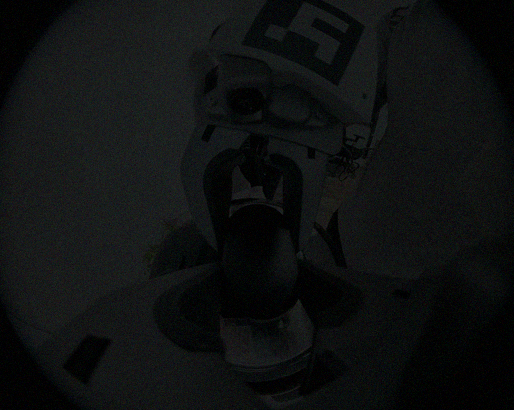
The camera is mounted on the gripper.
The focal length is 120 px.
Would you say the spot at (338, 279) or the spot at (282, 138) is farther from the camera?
the spot at (282, 138)
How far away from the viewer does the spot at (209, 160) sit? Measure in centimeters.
about 9.4 cm
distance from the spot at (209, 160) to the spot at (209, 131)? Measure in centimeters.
about 2.5 cm
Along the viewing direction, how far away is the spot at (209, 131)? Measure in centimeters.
about 9.0 cm
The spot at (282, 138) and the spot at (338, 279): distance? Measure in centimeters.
about 10.0 cm
